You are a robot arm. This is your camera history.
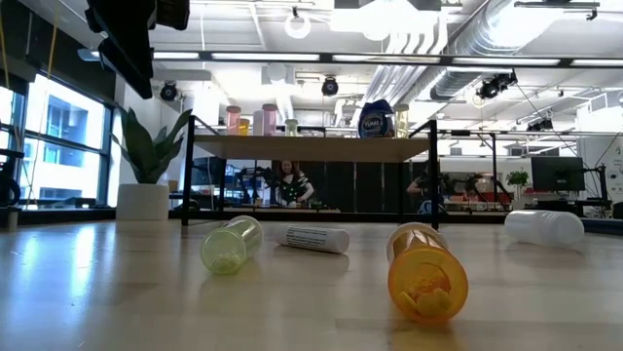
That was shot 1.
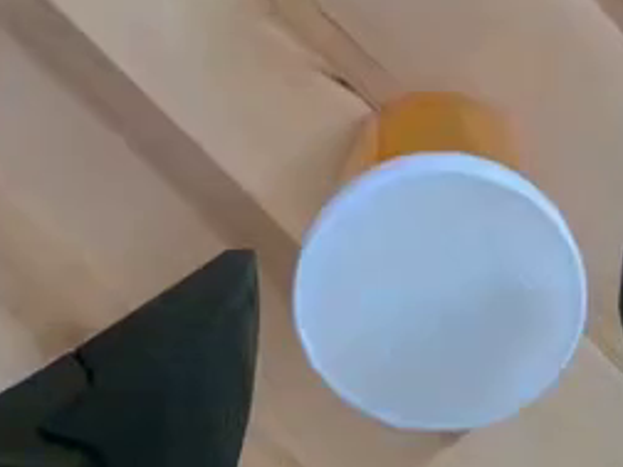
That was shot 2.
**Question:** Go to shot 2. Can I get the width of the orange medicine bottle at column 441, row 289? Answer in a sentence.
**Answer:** A gripper closing on the orange medicine bottle at column 441, row 289 needs an opening of about 0.045 m.

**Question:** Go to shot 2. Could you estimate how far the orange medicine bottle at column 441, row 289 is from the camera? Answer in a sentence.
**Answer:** The camera sees the orange medicine bottle at column 441, row 289 at a depth of 0.121 m.

